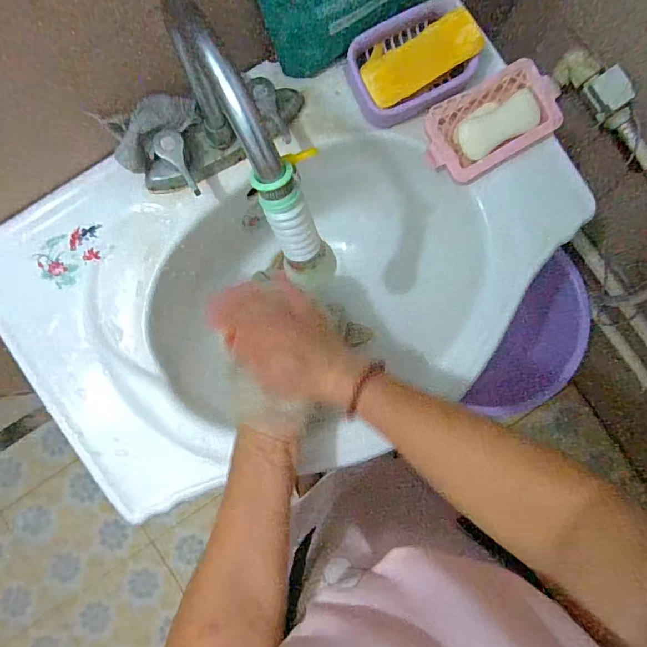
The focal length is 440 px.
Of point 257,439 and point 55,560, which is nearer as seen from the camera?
point 257,439

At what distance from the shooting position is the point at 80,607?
1.144 meters

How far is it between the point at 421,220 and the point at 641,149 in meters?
0.339

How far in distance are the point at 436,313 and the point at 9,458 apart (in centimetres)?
123.4

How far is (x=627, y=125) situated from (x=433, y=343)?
0.418m

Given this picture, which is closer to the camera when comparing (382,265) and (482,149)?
(482,149)

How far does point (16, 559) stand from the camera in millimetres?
1168

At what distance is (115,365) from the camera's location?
0.462 metres

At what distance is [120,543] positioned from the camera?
1.168 m

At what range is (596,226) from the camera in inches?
31.43

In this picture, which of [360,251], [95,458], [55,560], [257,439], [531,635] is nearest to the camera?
[531,635]

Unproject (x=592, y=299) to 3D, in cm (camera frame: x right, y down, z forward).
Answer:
(53.0, -4.6, 87.0)

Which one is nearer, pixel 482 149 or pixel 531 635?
pixel 531 635

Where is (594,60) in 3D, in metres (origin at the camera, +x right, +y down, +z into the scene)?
(0.359, -0.348, 0.586)

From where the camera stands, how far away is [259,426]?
37.4 centimetres

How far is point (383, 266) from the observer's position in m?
0.586

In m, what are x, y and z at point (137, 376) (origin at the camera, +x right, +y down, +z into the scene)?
(-0.195, 0.056, 0.465)

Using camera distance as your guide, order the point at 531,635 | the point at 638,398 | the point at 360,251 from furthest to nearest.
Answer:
the point at 638,398 → the point at 360,251 → the point at 531,635

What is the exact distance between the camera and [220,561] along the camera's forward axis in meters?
0.324

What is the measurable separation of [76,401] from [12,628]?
1126 mm

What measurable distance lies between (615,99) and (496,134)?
0.253 metres

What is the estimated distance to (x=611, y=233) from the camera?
0.770 meters

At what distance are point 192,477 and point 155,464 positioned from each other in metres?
0.041
